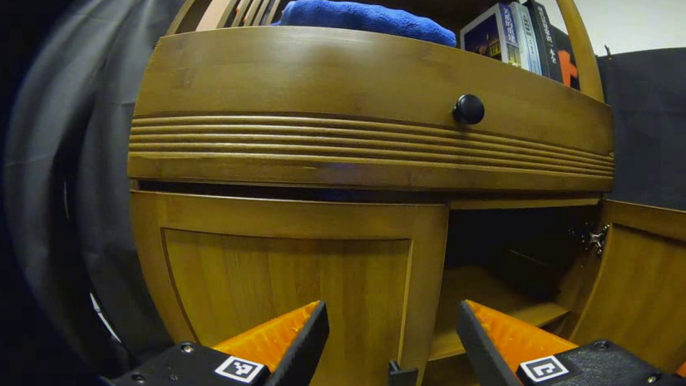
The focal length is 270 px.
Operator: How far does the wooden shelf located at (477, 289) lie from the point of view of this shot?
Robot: 0.418 m
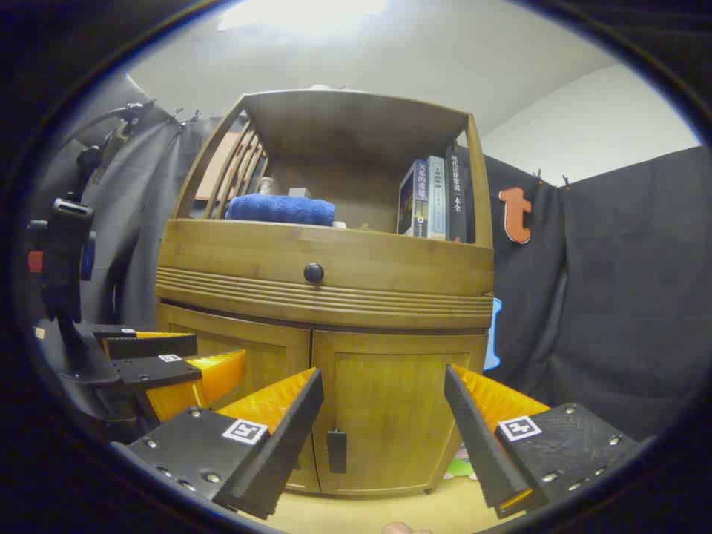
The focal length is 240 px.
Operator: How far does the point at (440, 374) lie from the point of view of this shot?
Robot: 0.307 m
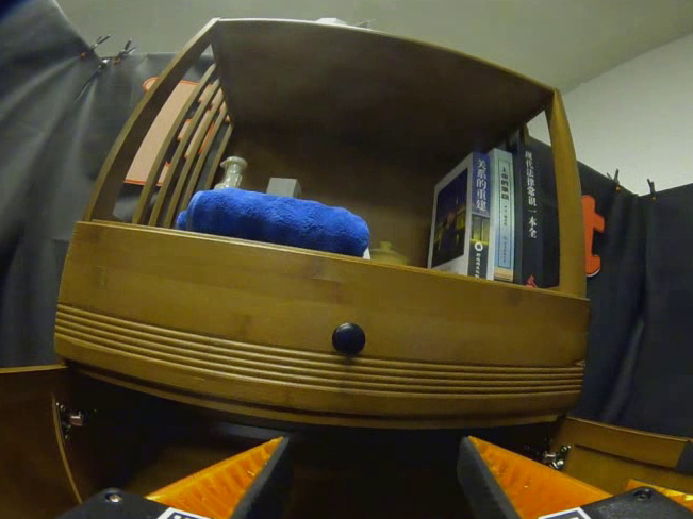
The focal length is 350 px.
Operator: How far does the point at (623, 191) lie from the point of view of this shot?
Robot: 0.857 m
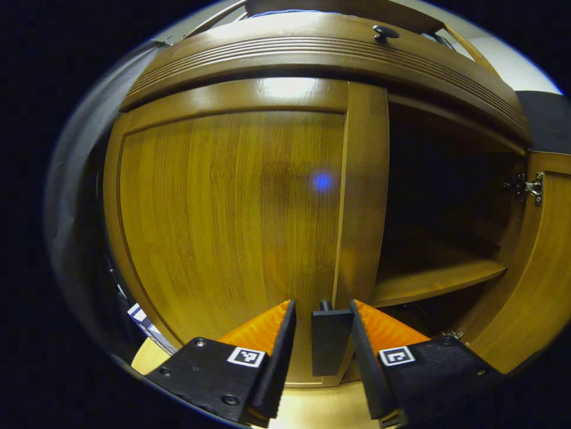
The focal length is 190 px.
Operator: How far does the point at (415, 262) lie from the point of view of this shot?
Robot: 0.232 m
